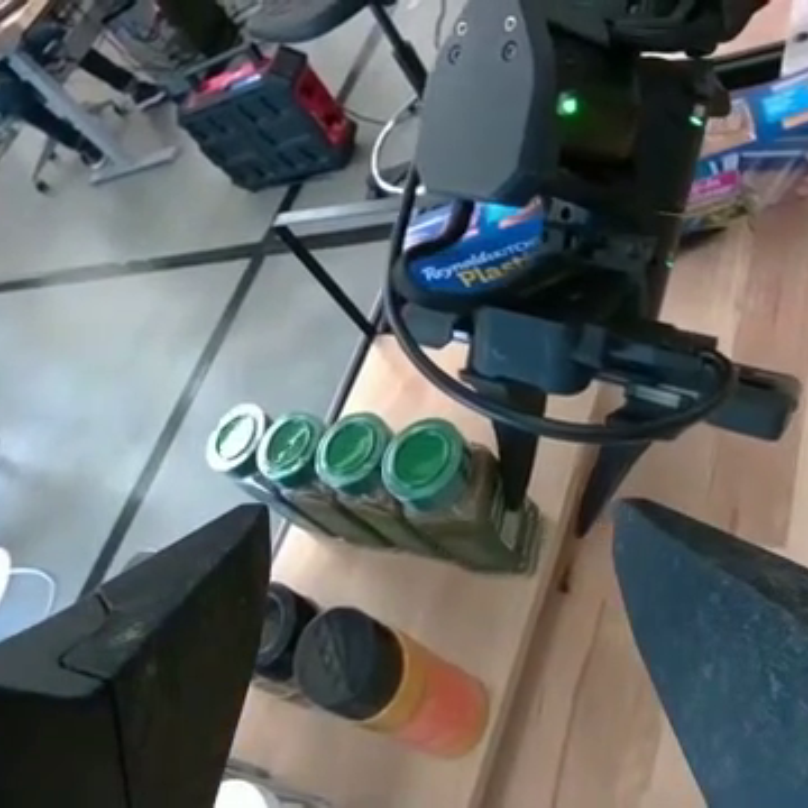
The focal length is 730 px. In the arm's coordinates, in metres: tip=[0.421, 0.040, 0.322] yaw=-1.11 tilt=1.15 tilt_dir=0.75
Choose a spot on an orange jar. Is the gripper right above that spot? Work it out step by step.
Orange jar: pixel (371, 674)
Spot straight below the gripper: below the image
Error right in the image ≈ -0.116 m
Error up in the image ≈ 0.057 m
Image right, in the arm's axes = (cos(yaw), sin(yaw)) = (cos(-1.11), sin(-1.11)) = (0.445, -0.896)
Image up, in the arm's axes = (-sin(yaw), cos(yaw)) = (0.896, 0.445)
Move = error right · image right + error up · image up = -0.116 · (0.445, -0.896) + 0.057 · (0.896, 0.445) = (-0.001, 0.129) m
New position = tip + move = (0.421, 0.040) + (-0.001, 0.129) = (0.420, 0.169) m
Distance to move = √((-0.001)² + 0.129²) = 0.129 m
Lined up (within 0.02 m)? 0.129 ≥ 0.02, so no
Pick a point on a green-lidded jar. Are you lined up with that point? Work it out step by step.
Green-lidded jar: pixel (351, 452)
Spot straight below the gripper: below the image
Error right in the image ≈ -0.125 m
Error up in the image ≈ 0.174 m
Image right, in the arm's axes = (cos(yaw), sin(yaw)) = (cos(-1.11), sin(-1.11)) = (0.445, -0.896)
Image up, in the arm's axes = (-sin(yaw), cos(yaw)) = (0.896, 0.445)
Move = error right · image right + error up · image up = -0.125 · (0.445, -0.896) + 0.174 · (0.896, 0.445) = (0.100, 0.189) m
New position = tip + move = (0.421, 0.040) + (0.100, 0.189) = (0.521, 0.229) m
Distance to move = √(0.100² + 0.189²) = 0.214 m
Lined up (within 0.02 m)? 0.214 ≥ 0.02, so no
